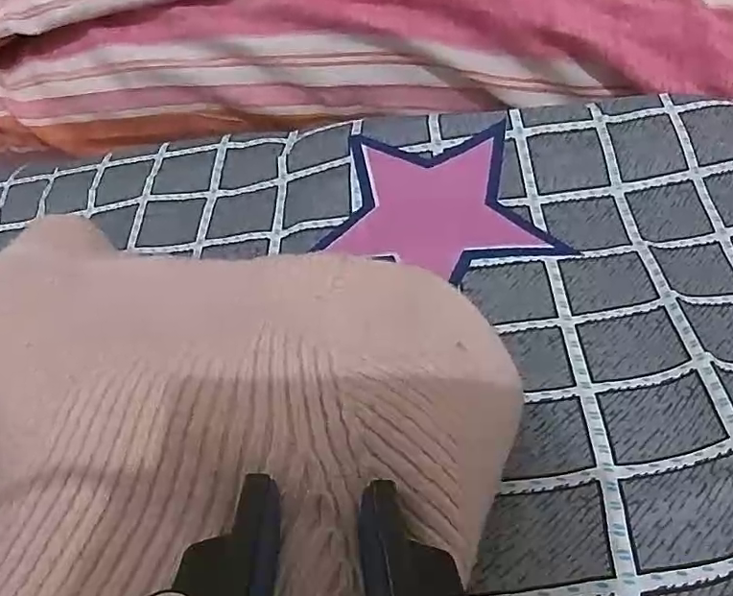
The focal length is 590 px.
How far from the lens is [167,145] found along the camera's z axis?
0.36m

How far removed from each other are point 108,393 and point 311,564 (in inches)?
2.98

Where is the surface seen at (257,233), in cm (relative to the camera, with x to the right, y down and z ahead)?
(-5.5, -3.3, 29.8)

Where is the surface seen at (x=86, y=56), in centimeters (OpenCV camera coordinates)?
(-19.5, -17.8, 36.6)

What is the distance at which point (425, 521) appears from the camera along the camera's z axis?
11.2 cm

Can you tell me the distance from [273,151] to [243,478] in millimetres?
249

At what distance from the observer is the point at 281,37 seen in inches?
13.05

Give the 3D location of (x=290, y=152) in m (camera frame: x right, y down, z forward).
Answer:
(-0.042, -0.084, 0.330)

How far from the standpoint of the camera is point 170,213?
12.61 inches

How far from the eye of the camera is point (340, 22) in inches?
12.61

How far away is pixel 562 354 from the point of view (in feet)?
0.67

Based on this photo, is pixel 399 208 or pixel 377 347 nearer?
pixel 377 347

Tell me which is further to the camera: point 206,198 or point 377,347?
point 206,198

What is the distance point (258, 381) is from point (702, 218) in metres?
0.21

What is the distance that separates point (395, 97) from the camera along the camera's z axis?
0.33m

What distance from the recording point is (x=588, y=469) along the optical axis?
15.3 cm

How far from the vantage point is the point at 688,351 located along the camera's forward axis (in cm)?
18.7

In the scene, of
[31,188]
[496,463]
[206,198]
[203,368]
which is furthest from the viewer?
[31,188]

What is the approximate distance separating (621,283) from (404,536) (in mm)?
168

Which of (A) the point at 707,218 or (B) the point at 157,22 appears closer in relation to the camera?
(A) the point at 707,218

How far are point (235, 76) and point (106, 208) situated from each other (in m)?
0.11

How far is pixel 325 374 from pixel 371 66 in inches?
9.30

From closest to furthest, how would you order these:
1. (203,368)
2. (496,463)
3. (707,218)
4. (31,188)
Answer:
1. (496,463)
2. (203,368)
3. (707,218)
4. (31,188)
